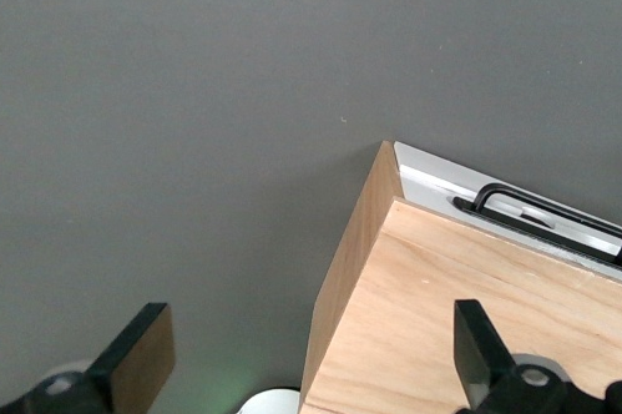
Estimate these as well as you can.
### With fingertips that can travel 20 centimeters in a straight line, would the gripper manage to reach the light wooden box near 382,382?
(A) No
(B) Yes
A

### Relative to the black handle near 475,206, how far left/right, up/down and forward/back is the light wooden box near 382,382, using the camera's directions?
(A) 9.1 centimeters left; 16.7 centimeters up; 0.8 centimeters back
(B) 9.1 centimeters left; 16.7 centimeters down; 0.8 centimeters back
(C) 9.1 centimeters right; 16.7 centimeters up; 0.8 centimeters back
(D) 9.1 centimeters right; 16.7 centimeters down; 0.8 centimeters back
B

